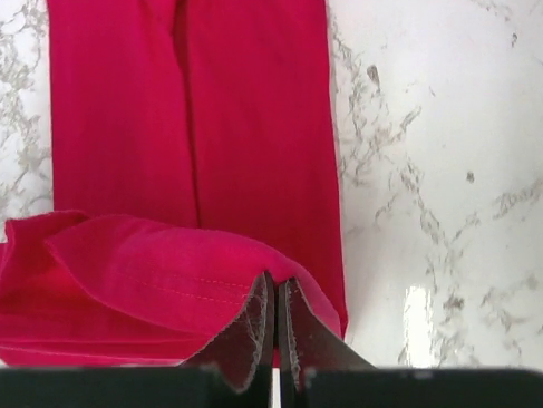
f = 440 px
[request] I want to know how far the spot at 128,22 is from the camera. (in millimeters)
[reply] 334
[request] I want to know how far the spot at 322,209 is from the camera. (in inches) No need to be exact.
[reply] 12
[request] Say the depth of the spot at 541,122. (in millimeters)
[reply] 279
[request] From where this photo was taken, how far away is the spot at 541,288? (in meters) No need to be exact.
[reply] 0.27
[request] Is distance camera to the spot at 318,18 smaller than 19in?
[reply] yes
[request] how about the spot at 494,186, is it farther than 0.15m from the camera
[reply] yes
